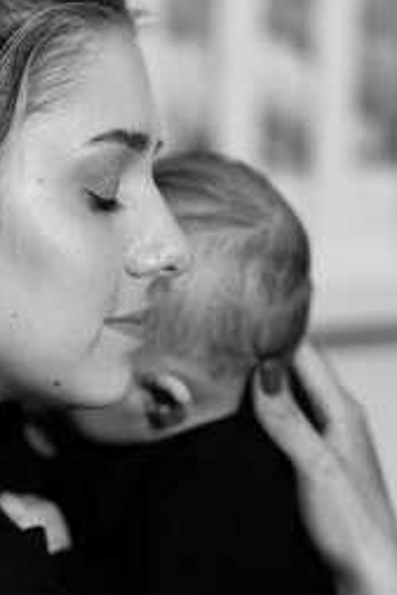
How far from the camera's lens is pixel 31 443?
1.67m

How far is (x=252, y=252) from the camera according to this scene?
5.09 ft

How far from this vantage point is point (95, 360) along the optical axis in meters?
1.29

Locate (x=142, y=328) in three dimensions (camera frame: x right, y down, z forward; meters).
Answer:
(-0.04, 0.02, 1.38)

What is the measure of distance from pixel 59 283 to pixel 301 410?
1.24 feet

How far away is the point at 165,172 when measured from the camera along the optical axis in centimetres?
157

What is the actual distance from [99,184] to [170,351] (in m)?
0.32

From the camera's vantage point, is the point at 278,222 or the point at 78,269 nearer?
the point at 78,269

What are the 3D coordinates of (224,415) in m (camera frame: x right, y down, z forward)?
(0.02, 0.09, 1.56)

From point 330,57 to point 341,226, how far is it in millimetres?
225

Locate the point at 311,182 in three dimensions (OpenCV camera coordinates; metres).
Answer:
(0.15, -0.16, 2.66)

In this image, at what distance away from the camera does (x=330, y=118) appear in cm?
257

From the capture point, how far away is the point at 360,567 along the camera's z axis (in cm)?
141

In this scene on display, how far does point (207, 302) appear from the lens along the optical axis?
1535 mm

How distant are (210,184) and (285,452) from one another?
0.75 ft

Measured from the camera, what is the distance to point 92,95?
1228 mm

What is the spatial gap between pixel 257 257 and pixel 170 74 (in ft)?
4.15

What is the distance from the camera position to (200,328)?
5.02 feet

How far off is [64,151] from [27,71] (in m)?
0.06
